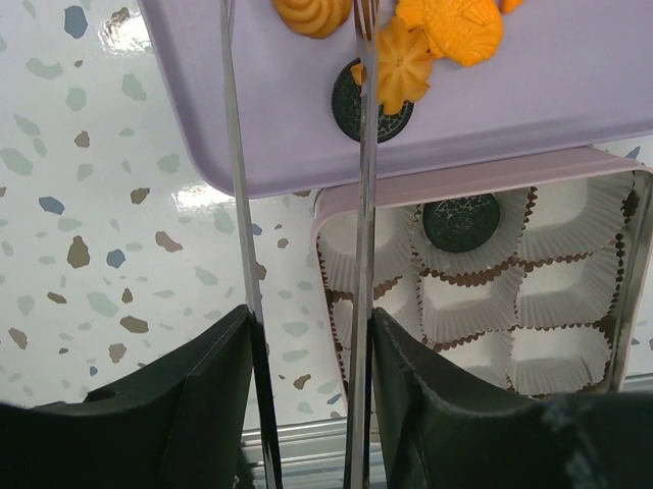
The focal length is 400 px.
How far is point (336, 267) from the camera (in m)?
0.258
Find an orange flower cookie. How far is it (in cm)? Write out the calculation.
Location: (316, 19)
Edges: (282, 19), (346, 19)
Size in the image = 346 − 282 = 64 px
Actual size ≈ 3.3 cm
Distance = focal length × actual size ÷ size in the image = 400 × 3.3 ÷ 64 = 20.6 cm
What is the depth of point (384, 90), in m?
0.204
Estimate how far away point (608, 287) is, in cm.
24.9
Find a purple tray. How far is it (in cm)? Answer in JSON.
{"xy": [567, 80], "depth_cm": 22.3}
